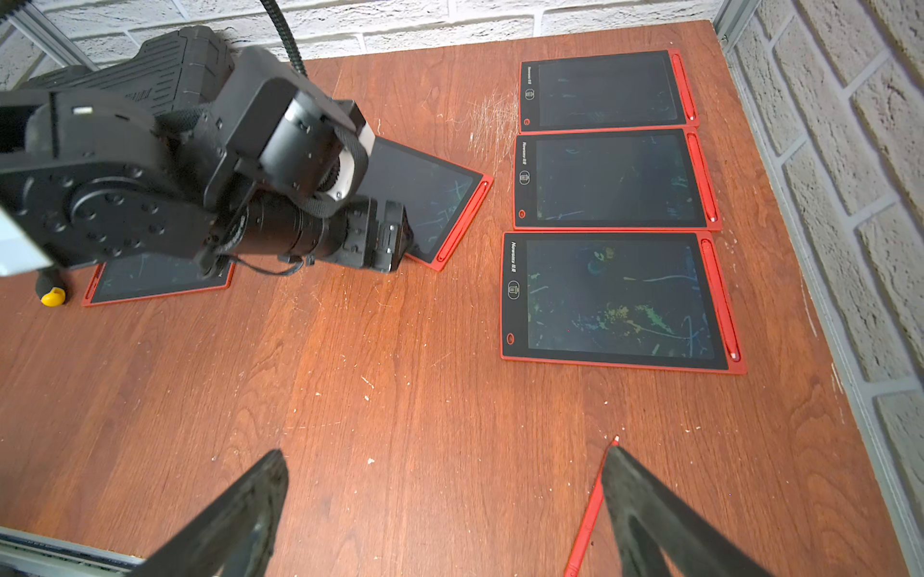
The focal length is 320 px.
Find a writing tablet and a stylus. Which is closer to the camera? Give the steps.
Writing tablet: pixel (617, 91), depth ≈ 45.4 cm
Stylus: pixel (585, 532), depth ≈ 26.9 cm
Depths: 26.9 < 45.4
Closer to the camera: stylus
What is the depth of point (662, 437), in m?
0.29
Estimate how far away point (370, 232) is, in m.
0.32
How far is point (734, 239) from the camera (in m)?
0.35
